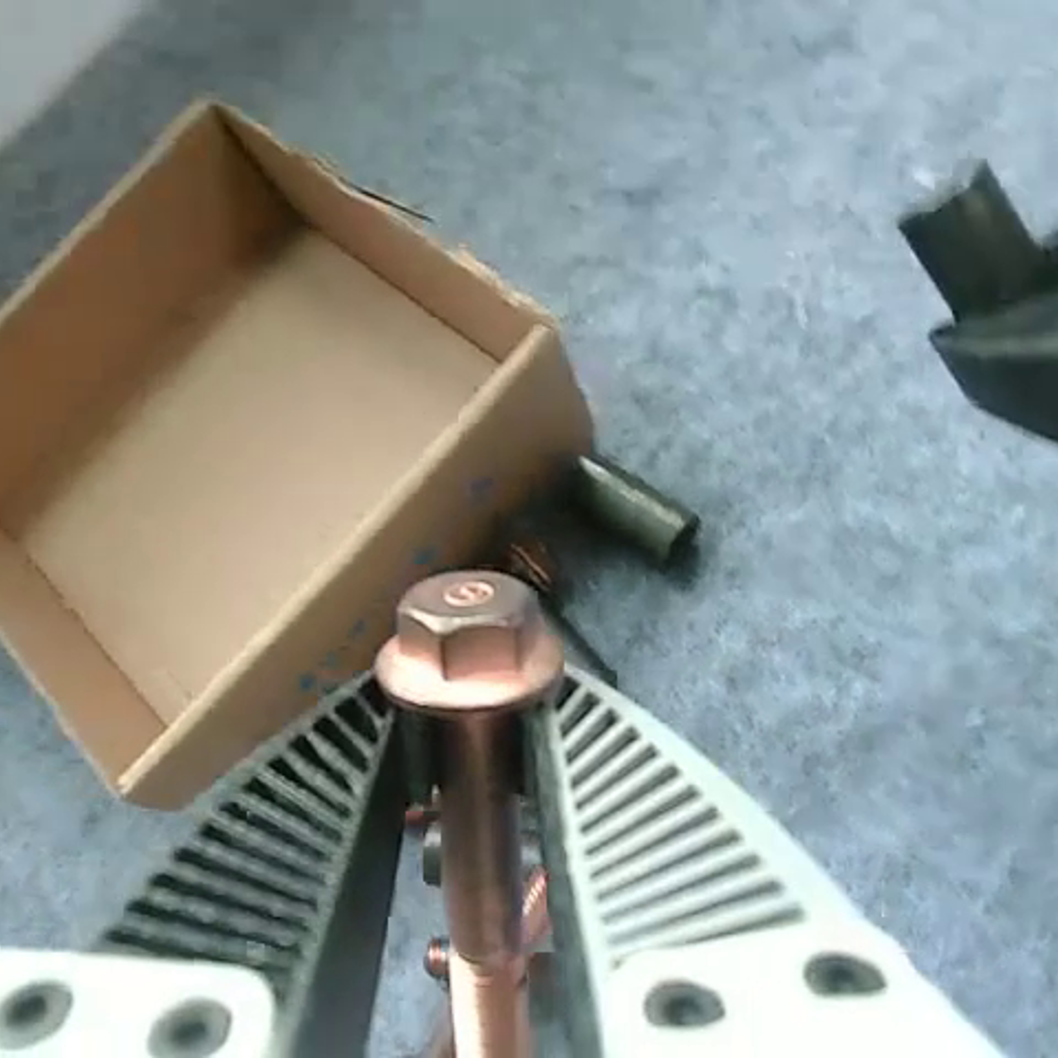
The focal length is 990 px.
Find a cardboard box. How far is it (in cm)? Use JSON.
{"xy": [252, 408], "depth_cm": 33.0}
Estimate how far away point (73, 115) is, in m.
0.412
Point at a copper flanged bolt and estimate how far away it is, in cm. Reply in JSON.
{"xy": [472, 660], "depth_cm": 11.7}
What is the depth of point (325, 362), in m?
0.328
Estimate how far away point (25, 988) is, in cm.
7.5
